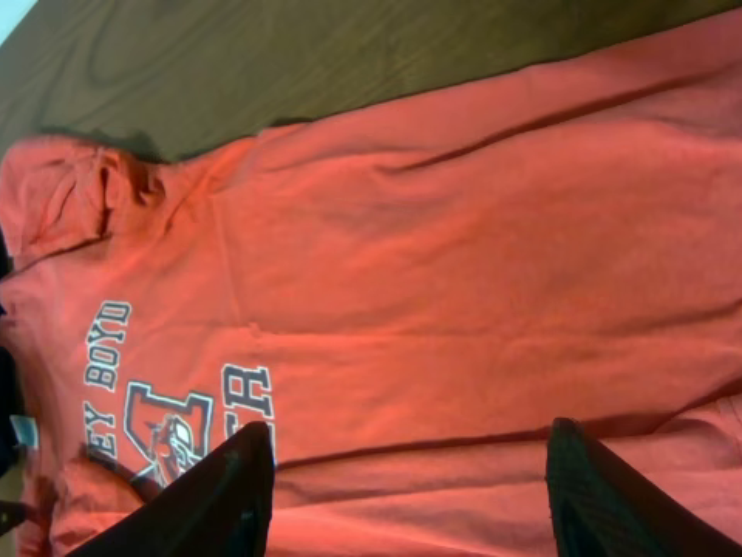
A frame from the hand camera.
Input: Is the orange-red garment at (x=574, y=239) on the gripper's line, within 3.8 centimetres? (Y/N)
Output: N.
Input: How far ahead of your fingertips is the orange-red garment, counting only the way the gripper faces? (Unit: centimeters) Just the number.
Output: 17.5
